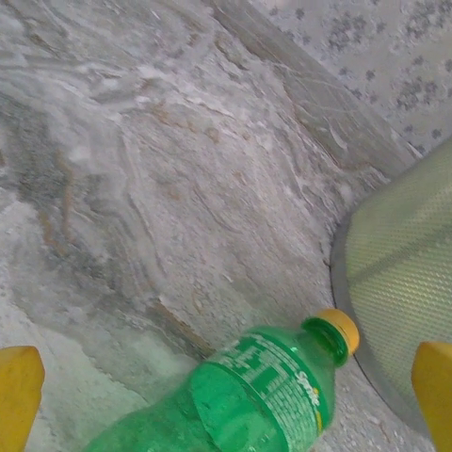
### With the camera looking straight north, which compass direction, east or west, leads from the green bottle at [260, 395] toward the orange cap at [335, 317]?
east

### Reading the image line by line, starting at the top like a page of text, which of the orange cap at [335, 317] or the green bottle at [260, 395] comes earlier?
the orange cap

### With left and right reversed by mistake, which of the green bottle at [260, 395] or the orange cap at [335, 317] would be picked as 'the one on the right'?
the green bottle

